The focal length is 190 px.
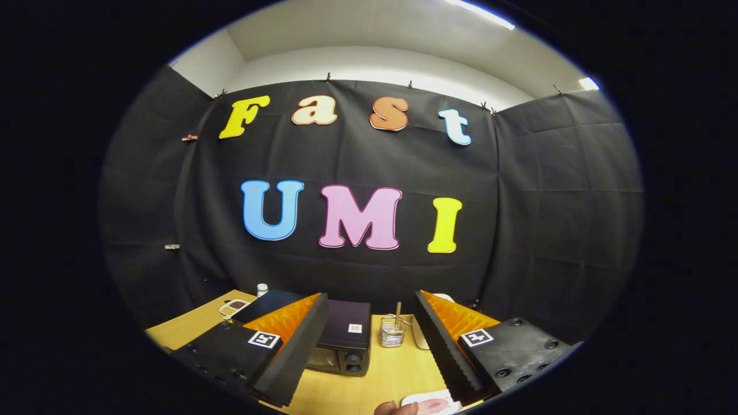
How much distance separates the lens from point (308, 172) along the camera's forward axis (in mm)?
806

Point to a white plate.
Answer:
(429, 403)

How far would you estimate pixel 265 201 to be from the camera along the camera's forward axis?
788 mm

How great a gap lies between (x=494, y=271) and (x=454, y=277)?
27.2 cm

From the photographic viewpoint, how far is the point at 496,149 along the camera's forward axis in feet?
3.056

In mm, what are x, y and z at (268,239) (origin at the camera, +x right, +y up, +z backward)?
(-503, -133, -793)

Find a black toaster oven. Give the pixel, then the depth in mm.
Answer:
(345, 340), 310 mm

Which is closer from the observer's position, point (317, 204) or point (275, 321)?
point (275, 321)

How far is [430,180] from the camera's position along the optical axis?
866 millimetres

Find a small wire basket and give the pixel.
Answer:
[392,333]

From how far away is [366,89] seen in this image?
0.808m

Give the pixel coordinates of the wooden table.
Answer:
[380, 380]

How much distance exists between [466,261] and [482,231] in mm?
210

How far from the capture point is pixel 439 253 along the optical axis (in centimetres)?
87.7

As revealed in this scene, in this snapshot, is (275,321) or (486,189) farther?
(486,189)

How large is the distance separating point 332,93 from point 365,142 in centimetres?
40.9

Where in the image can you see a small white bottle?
(262, 289)

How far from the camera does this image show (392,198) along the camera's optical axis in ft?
2.780

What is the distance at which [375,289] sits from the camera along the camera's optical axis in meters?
0.844

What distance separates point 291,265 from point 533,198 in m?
1.287

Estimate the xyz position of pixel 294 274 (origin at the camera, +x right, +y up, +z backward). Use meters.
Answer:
(-0.382, -0.327, -0.806)
